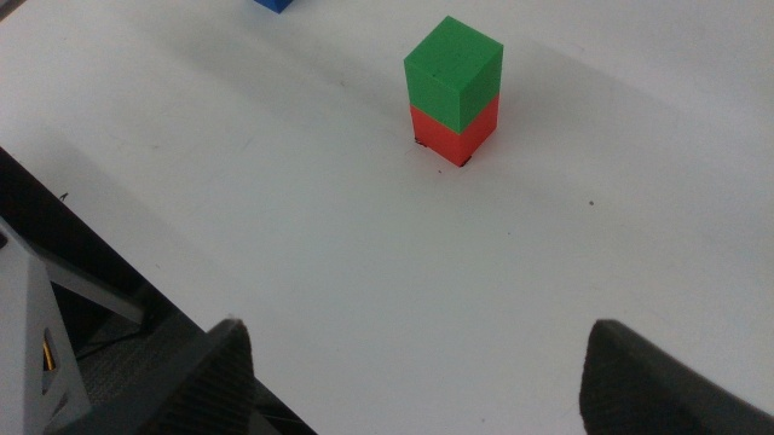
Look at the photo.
The separation between the fingertips and the green cube measures 0.295 m.
